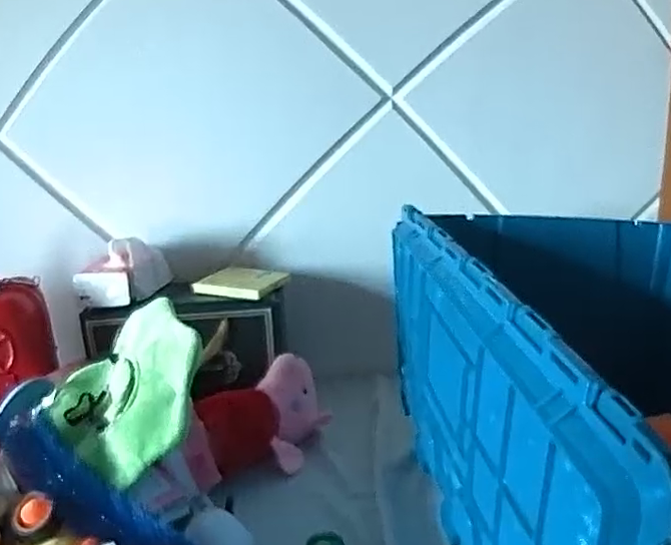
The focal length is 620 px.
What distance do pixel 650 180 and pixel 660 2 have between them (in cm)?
30.6

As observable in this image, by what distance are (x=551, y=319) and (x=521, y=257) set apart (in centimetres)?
9.3

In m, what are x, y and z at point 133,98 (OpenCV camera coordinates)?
(-0.304, -0.269, 0.874)

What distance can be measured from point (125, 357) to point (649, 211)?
0.812 meters

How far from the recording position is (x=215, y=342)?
31.67 inches

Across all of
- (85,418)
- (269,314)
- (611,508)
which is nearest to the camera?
(611,508)

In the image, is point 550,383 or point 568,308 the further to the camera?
point 568,308

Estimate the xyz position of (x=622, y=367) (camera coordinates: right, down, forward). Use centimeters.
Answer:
(39.7, 12.2, 78.6)

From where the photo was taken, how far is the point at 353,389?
927mm

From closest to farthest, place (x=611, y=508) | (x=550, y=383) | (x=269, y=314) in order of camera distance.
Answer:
(x=611, y=508) → (x=550, y=383) → (x=269, y=314)

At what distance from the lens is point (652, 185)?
0.914 meters

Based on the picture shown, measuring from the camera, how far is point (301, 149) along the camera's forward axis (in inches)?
35.61

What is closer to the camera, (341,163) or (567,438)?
(567,438)

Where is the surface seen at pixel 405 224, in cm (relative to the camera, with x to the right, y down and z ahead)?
(7.8, -5.5, 70.3)

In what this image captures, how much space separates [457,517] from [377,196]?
1.828ft

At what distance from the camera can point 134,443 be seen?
535 millimetres

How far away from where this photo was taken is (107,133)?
0.885 meters

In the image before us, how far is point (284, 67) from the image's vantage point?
2.850ft

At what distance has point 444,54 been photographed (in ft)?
2.845

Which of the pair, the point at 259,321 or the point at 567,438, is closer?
the point at 567,438

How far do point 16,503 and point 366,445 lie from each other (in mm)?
442

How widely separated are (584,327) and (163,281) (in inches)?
23.51

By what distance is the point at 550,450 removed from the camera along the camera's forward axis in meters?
0.274
